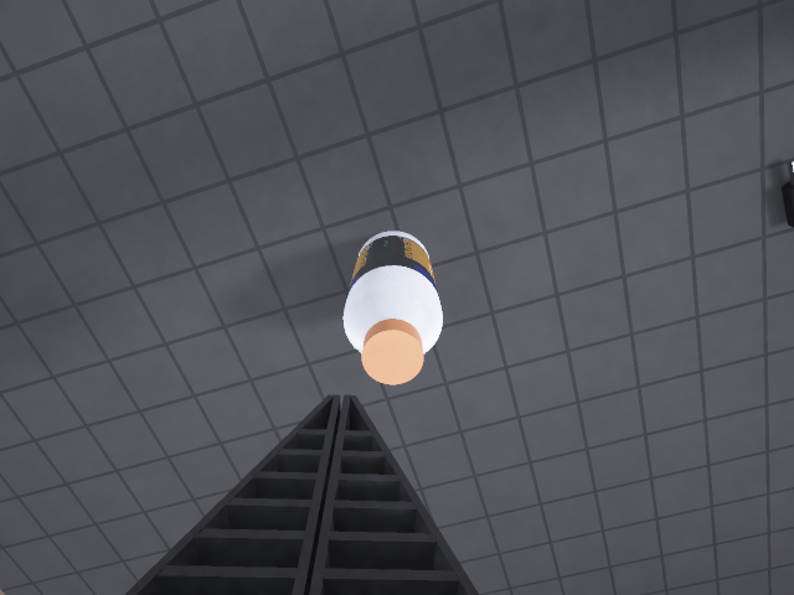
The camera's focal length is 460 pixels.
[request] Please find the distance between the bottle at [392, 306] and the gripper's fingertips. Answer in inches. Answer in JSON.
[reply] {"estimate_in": 4.6}
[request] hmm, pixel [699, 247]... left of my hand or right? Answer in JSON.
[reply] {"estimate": "right"}
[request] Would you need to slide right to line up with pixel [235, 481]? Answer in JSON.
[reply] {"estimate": false}
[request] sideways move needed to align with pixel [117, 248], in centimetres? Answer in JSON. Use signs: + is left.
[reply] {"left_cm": 19.3}
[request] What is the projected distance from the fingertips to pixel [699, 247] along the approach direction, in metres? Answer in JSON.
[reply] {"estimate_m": 0.232}
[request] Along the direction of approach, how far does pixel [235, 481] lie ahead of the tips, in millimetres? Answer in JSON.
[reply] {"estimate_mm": 234}
